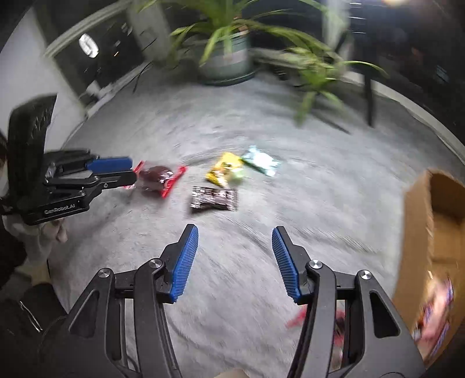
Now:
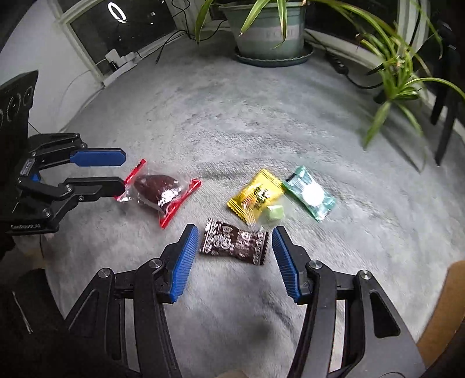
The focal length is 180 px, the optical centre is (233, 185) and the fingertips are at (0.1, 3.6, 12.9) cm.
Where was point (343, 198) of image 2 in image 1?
[285, 159]
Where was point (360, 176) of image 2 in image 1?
[298, 144]
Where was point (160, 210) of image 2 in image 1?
[161, 188]
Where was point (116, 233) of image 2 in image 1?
[123, 220]
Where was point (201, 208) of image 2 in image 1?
[189, 184]
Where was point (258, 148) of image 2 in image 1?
[222, 141]
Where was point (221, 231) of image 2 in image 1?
[204, 192]
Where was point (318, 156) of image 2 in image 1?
[265, 138]
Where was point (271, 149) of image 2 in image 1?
[231, 139]
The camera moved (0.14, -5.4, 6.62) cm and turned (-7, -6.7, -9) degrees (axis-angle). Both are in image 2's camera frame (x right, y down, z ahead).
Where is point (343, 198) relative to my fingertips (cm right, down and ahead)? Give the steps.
In image 1: (285, 159)
Lens distortion: large, but it has little effect on this depth
Without the rotation = (285, 159) rotated by (7, 6.7, 9) degrees = (316, 145)
Shift in y = 145 - 198 = -53 px
Pixels from centre = 145 - 185 = -40 px
Depth = (focal length * move down - pixels from centre * move ahead) / shift = (180 * (-5.4) - (-40) * 6.62) / (-53) = (-972 - (-264.8)) / (-53) = -707.2 / (-53) = 13.3 cm
Right of the camera: about 9.5 cm
Down from the camera: about 1.1 cm
From the fingertips = (right, down, depth) - fingertips = (9.5, 1.1, 13.3) - (0.1, 3.6, 12.9) = (9.4, -2.5, 0.4) cm
Between the fingers? no
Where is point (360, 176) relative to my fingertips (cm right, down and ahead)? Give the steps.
In image 1: (298, 144)
Lens distortion: large, but it has little effect on this depth
Without the rotation = (298, 144) rotated by (7, 6.7, 9) degrees = (334, 131)
Shift in y = 131 - 176 = -45 px
Pixels from centre = 131 - 185 = -54 px
Depth = (focal length * move down - pixels from centre * move ahead) / shift = (180 * (-5.4) - (-54) * 6.62) / (-45) = (-972 - (-357.48)) / (-45) = -614.52 / (-45) = 13.7 cm
Right of the camera: about 12.0 cm
Down from the camera: about -0.8 cm
From the fingertips = (right, down, depth) - fingertips = (12.0, -0.8, 13.7) - (0.1, 3.6, 12.9) = (11.9, -4.4, 0.8) cm
Between the fingers? no
